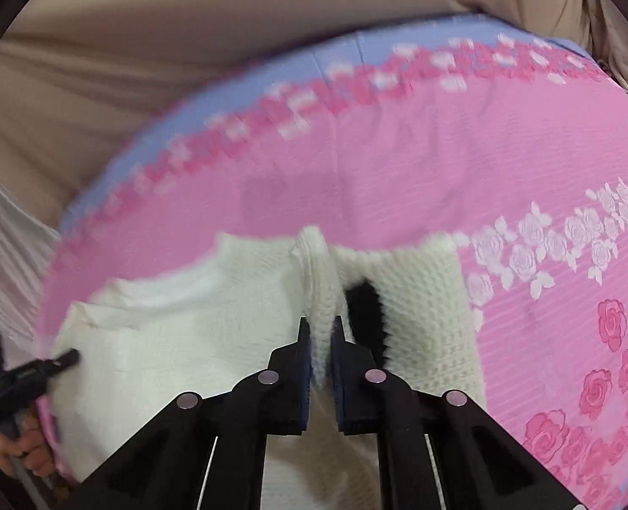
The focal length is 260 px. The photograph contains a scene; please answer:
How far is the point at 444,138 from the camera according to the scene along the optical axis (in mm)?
182

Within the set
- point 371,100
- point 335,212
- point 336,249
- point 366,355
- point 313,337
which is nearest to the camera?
point 366,355

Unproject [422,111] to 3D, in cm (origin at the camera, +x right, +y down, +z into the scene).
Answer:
(10.1, -13.5, 20.2)

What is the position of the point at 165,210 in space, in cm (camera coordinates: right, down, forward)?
(-18.0, -5.4, 27.6)

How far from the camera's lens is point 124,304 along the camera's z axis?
21.8 centimetres

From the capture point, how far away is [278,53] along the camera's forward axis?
0.39m

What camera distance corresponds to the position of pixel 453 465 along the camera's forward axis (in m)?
0.04

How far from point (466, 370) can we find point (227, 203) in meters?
0.23

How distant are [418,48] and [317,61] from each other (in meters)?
0.15

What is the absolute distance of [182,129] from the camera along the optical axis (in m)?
0.36

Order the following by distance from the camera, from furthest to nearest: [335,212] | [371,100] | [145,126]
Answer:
[145,126] > [371,100] > [335,212]

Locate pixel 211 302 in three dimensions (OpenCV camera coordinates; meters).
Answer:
(-0.078, 0.035, 0.186)

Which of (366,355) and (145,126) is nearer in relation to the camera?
(366,355)

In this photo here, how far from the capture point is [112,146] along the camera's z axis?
0.53 m

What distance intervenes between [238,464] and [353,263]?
0.12 meters

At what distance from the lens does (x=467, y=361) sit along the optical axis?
108 mm

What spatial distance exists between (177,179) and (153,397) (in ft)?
0.84

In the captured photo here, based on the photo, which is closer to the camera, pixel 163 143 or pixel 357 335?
pixel 357 335

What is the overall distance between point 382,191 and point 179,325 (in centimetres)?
19.1

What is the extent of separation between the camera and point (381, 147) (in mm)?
199

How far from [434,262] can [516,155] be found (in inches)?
5.17

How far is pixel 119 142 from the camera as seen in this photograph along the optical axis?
53.2 cm

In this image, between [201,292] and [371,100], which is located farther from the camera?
[371,100]
